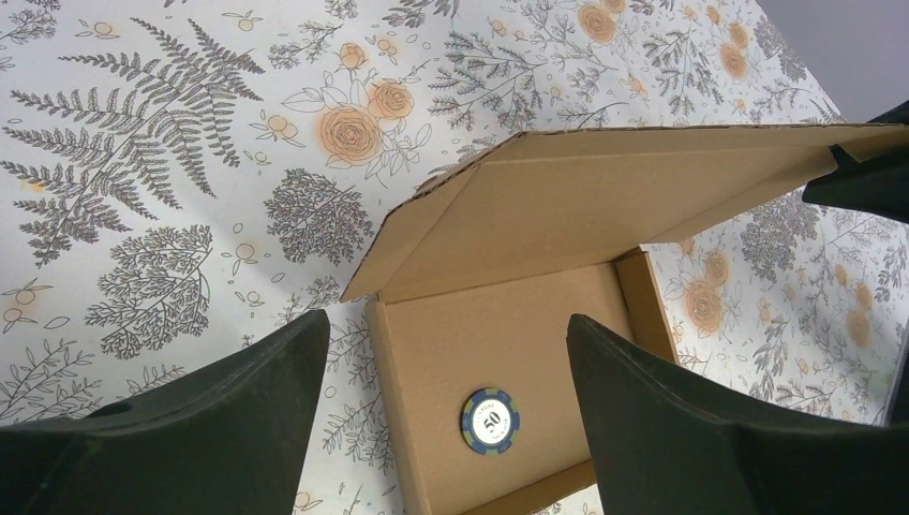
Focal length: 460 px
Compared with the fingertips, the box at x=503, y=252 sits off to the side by 26 millimeters to the right.
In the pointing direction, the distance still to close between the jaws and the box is 77 millimeters.
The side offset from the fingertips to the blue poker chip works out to 23 millimeters to the right.
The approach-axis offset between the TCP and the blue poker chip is 30 millimeters.
